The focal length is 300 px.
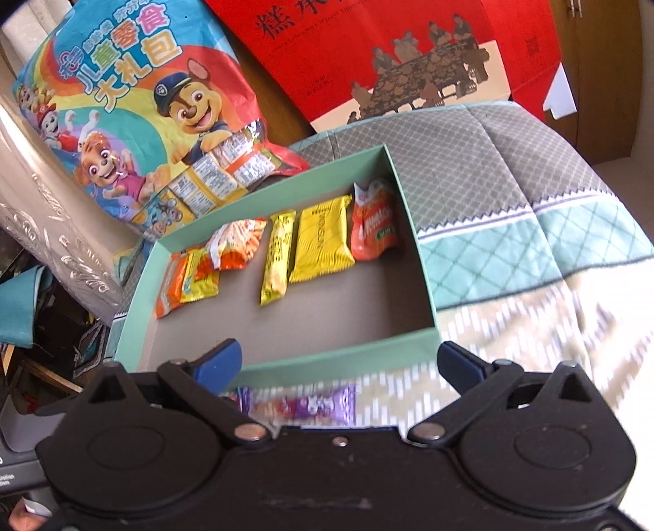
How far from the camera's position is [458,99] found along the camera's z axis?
427 millimetres

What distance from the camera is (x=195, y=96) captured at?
1.240 ft

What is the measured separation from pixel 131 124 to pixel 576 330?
0.62 meters

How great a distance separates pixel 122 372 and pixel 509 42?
60.4cm

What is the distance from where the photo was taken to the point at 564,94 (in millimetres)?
425

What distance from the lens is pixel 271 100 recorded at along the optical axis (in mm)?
428

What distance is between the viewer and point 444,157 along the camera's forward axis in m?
0.36

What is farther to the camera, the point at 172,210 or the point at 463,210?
the point at 172,210

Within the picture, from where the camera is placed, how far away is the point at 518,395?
0.238 feet

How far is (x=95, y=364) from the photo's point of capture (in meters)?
0.74

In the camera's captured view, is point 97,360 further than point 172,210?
Yes

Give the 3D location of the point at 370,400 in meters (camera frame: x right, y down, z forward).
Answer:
(0.027, 0.105, 0.228)

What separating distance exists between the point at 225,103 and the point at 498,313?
0.45 metres

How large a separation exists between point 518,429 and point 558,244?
0.828 feet

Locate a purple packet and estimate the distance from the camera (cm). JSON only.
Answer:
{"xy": [303, 404], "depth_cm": 23.1}

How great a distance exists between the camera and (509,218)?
10.48 inches

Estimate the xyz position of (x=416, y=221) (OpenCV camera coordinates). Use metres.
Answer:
(0.084, -0.051, 0.314)

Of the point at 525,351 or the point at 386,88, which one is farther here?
the point at 386,88
